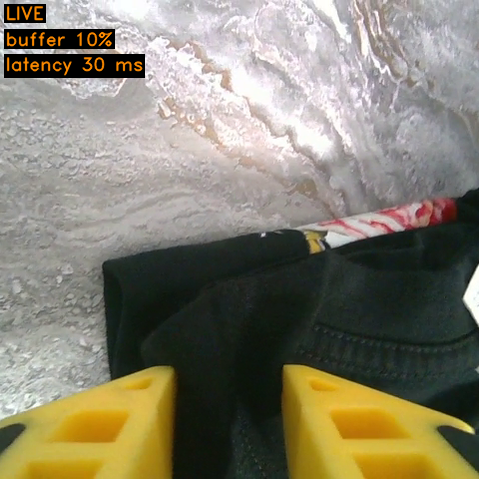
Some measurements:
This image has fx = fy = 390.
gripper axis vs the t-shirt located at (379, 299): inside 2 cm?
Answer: No.
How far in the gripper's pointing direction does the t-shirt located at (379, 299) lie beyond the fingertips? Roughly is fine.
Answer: 2 cm.
